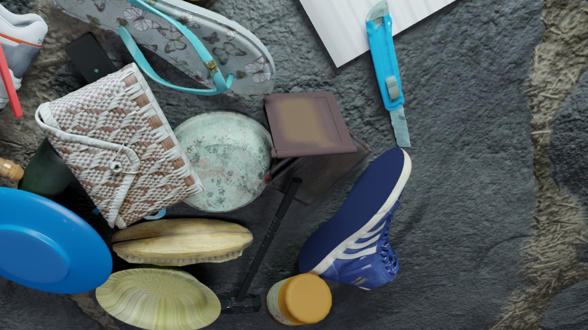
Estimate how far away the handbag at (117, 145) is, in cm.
63.3
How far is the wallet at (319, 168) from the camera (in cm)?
71.2
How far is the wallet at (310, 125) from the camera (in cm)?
63.7
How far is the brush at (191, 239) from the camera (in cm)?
77.3
